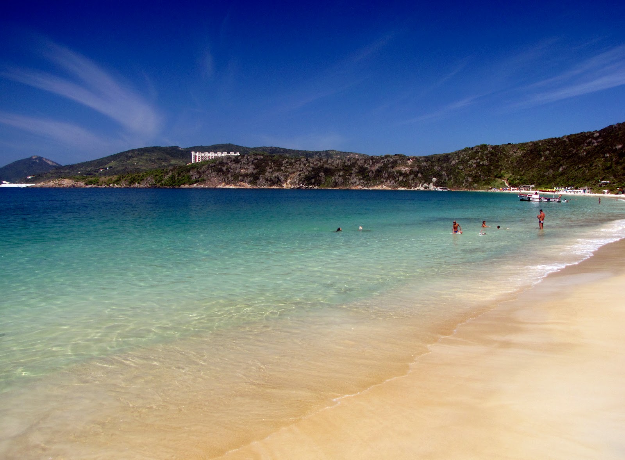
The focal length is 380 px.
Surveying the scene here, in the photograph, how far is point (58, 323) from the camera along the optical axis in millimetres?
8570

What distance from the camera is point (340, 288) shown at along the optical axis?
11.6 metres

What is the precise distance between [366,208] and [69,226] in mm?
40615

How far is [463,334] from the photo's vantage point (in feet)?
24.0

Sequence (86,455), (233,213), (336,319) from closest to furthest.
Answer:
(86,455) < (336,319) < (233,213)

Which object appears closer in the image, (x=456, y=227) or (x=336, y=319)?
(x=336, y=319)

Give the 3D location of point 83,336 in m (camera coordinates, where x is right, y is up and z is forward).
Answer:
(-4.66, -2.16, 7.78)

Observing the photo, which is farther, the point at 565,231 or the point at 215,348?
the point at 565,231

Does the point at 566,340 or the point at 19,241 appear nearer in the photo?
the point at 566,340

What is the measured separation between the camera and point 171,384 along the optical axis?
220 inches

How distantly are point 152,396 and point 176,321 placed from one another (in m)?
3.55

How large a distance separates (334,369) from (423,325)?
293cm

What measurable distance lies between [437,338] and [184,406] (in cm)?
458

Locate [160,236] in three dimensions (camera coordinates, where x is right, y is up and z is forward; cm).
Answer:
(-962, -41, 2420)

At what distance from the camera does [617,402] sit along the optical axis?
4.55 meters

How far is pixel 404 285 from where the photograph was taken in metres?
11.9

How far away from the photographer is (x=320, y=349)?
6.80 metres

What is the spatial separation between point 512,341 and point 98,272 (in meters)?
13.4

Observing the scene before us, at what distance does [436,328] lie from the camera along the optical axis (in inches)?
307

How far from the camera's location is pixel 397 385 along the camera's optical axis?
5.26 meters

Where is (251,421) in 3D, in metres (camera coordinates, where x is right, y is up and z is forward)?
(-0.72, -2.25, 4.49)

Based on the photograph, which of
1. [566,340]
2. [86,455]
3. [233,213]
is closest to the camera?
[86,455]

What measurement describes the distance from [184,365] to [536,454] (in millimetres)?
4960
